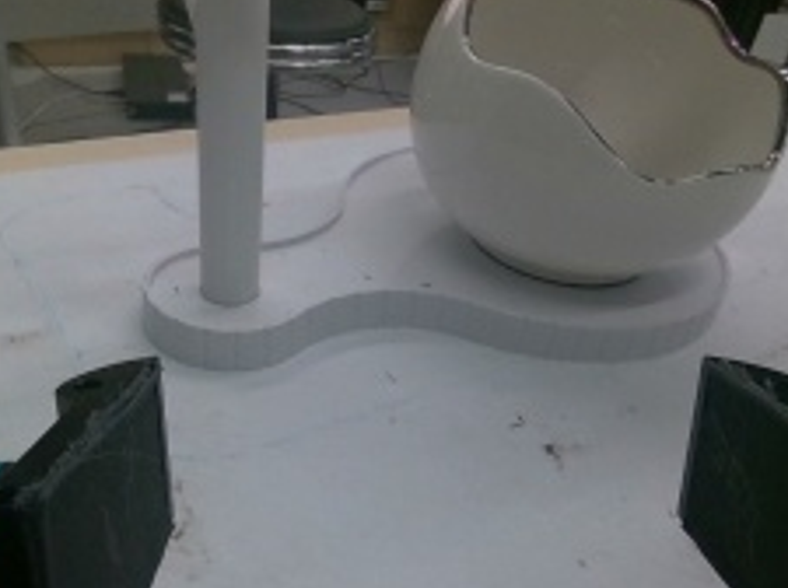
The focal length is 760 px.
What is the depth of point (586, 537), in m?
0.21
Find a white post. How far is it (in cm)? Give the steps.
Location: (222, 201)
Edge pixels: (201, 141), (260, 141)
Span in the image = 260 − 201 = 59 px
Real span ≈ 1.8 cm
Distance = focal length × real span ÷ span in the image = 760 × 1.8 ÷ 59 = 23.2 cm
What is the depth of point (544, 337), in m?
0.28
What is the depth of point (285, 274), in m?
0.28
